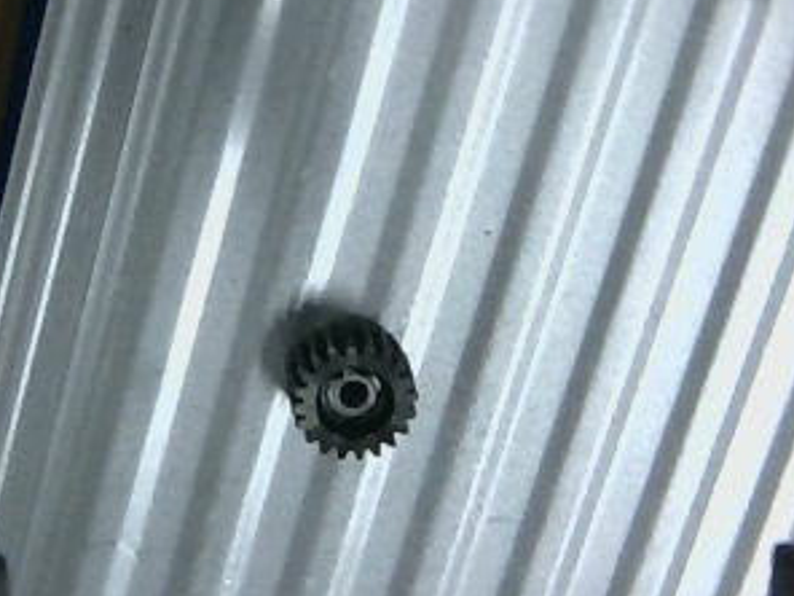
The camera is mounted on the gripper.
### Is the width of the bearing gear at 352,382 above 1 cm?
yes

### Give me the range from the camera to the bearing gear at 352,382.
Maybe 20.8 cm.

